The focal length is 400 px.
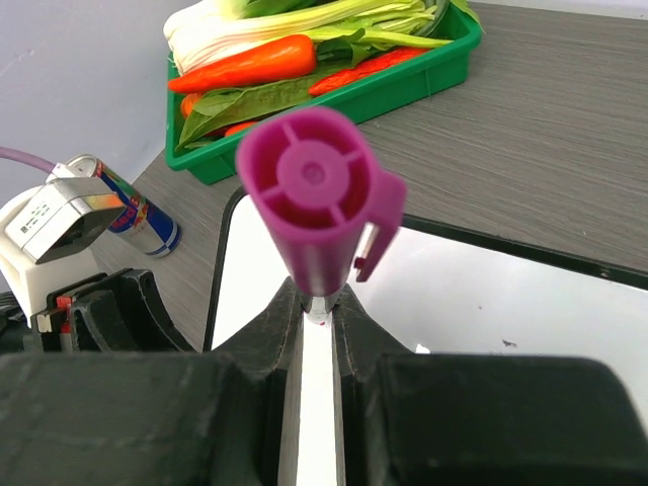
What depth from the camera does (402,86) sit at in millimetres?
425

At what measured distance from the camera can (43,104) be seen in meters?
0.50

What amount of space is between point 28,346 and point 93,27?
469 mm

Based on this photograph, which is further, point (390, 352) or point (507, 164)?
point (507, 164)

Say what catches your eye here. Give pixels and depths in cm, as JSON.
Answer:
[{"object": "marker", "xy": [319, 186], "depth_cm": 4.9}]

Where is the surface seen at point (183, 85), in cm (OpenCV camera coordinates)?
(-16.2, -17.9, 45.0)

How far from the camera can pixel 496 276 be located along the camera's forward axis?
6.30 inches

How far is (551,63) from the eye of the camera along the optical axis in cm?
42.0

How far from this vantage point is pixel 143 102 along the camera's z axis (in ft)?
1.92

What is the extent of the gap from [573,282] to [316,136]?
137 millimetres

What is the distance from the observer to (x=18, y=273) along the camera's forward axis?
193mm

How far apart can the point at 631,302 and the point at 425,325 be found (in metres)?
0.07

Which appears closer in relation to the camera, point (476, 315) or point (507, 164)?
point (476, 315)

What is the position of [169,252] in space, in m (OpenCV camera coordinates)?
(-0.183, 0.012, 0.465)

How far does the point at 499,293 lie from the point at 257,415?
0.440 feet

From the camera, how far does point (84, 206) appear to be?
196mm

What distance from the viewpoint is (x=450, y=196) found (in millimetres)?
384

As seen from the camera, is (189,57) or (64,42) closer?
(189,57)
